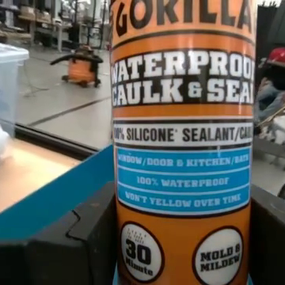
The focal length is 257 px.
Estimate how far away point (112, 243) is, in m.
0.08
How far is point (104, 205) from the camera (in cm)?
7.6
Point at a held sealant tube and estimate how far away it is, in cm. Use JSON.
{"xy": [183, 151], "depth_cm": 6.6}
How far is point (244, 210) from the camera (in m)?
0.07
